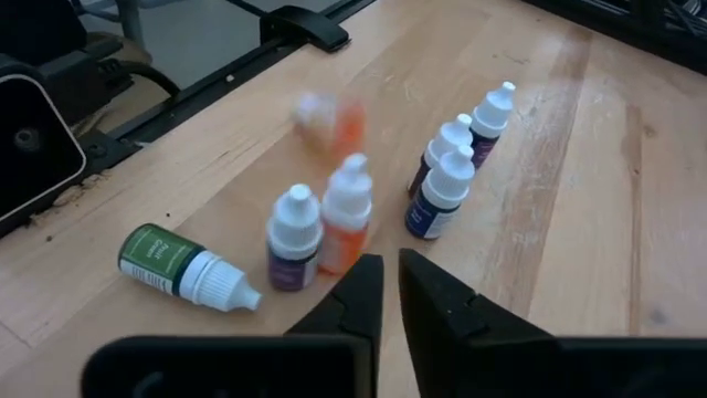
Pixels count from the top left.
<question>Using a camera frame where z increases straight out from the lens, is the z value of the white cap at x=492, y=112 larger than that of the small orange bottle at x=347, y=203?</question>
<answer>yes</answer>
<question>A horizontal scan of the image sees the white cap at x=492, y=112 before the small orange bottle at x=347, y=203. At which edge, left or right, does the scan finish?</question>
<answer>left</answer>
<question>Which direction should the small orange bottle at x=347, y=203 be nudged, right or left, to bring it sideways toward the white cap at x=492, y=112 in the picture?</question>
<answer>right</answer>
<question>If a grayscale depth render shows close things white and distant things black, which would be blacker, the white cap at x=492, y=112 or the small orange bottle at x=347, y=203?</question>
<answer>the white cap</answer>
